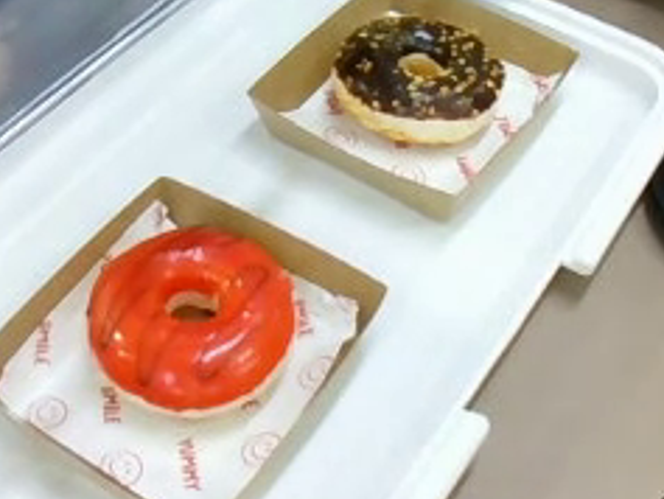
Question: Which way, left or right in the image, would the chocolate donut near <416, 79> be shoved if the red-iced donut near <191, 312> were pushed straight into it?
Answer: right

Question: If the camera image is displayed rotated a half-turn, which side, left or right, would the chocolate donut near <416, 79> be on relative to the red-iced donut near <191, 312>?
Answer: left

